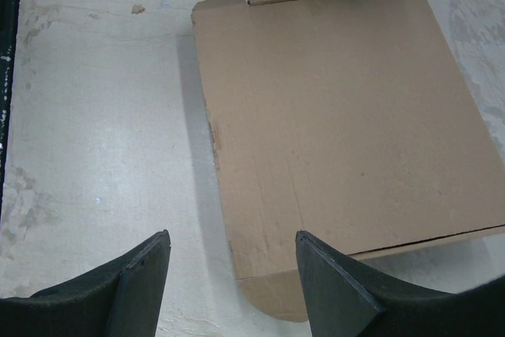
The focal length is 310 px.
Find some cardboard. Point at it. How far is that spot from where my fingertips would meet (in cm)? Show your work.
Where the fingertips would meet: at (233, 230), depth ≈ 14.8 cm
Cardboard: at (358, 159), depth ≈ 25.6 cm
Ahead = object depth - fingertip depth = 25.6 - 14.8 = 10.8 cm
Right of the fingertips ≈ 10.3 cm
Down from the fingertips ≈ -3.9 cm
Total distance = √(ahead² + right² + down²) = √(10.8² + 10.3² + (-3.9)²) = 15.4 cm
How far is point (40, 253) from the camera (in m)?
0.29
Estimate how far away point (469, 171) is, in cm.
25.6
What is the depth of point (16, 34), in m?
0.37
